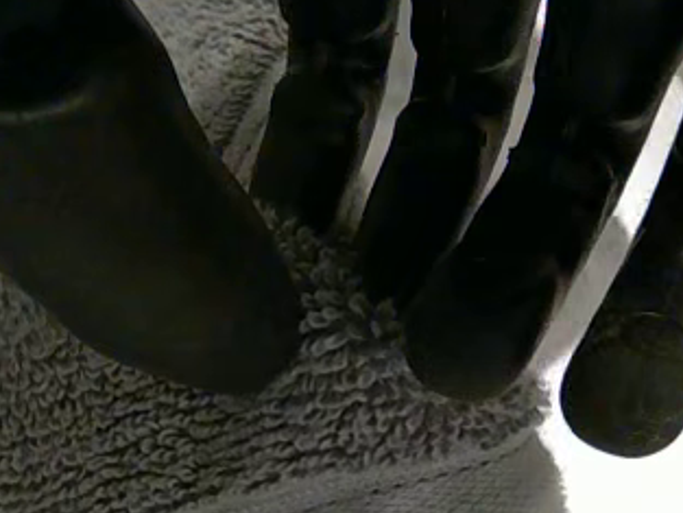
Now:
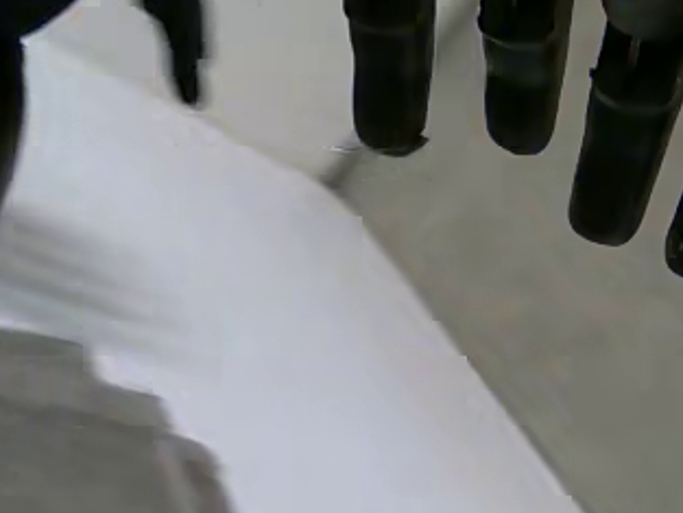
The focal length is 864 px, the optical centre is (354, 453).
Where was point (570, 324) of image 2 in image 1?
out of view
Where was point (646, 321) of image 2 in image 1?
out of view
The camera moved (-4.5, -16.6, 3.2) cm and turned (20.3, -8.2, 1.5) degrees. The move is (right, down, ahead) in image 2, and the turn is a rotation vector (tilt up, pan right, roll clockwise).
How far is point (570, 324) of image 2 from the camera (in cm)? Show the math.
In image 1: out of view, so can't triangulate
Depth by eye ≈ 77.2 cm
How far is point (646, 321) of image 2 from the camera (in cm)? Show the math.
In image 1: out of view, so can't triangulate
Depth by eye ≈ 71.9 cm
